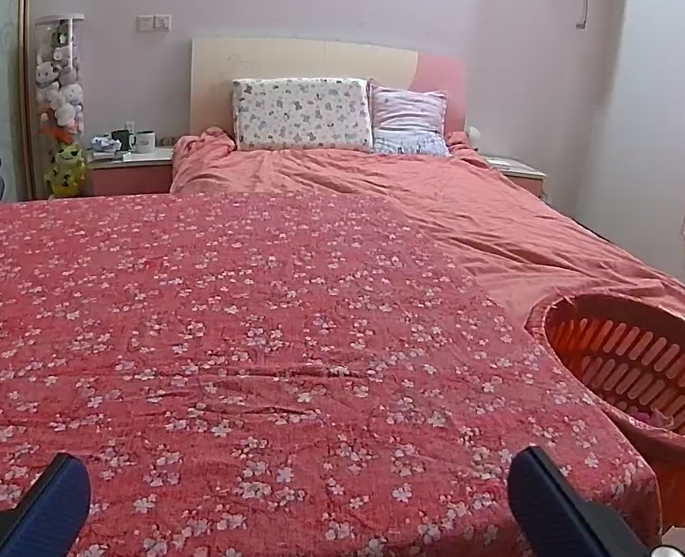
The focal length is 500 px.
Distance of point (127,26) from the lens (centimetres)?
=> 214.7 cm
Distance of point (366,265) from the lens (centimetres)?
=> 51.8 cm
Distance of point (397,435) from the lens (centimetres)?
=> 28.9 cm
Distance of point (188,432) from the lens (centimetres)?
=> 27.0 cm
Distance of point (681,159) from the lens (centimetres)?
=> 240.8 cm
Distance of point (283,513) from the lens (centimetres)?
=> 22.7 cm
